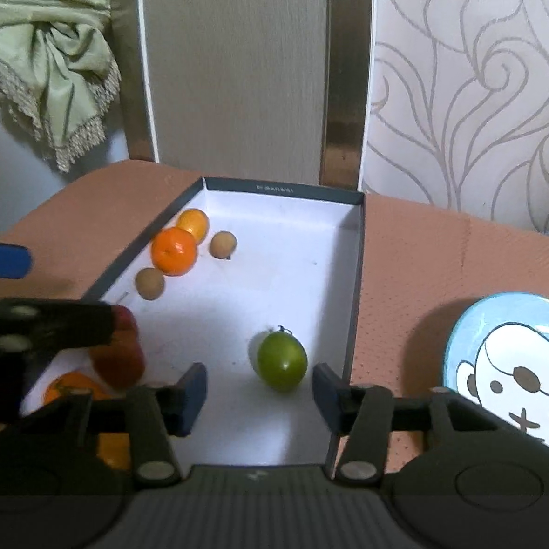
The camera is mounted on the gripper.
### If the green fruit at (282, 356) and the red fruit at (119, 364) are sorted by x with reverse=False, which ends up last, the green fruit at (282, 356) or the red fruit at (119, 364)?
the green fruit

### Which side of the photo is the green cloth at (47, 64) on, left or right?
left

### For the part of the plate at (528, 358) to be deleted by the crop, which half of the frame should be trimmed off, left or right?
right

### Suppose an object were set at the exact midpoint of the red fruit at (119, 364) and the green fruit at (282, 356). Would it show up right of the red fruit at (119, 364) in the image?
yes

